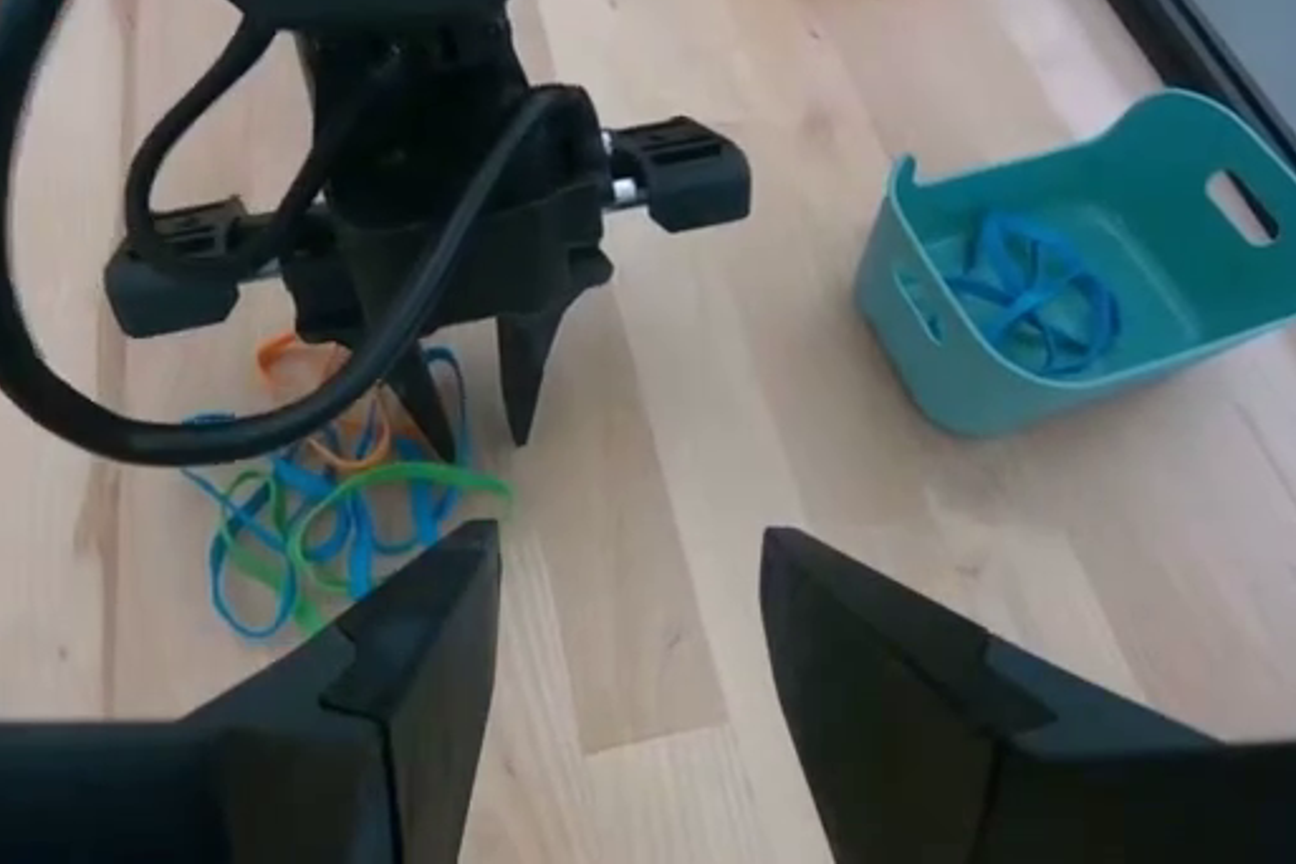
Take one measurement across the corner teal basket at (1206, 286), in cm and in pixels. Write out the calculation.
Real span ≈ 16.0 cm
Edge pixels: (873, 325), (1291, 174)
Apparent span = √((1291 - 873)² + (325 - 174)²) = 444 px
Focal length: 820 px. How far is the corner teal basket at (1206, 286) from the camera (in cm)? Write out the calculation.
Depth = focal length × real span / apparent span = 820 × 16.0 / 444 = 29.5 cm
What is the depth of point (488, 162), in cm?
17.4
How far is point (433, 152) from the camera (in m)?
0.185
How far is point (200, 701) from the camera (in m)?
0.250
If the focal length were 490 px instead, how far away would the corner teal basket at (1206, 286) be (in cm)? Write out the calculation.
Depth = focal length × real span / apparent span = 490 × 16.0 / 444 = 17.7 cm
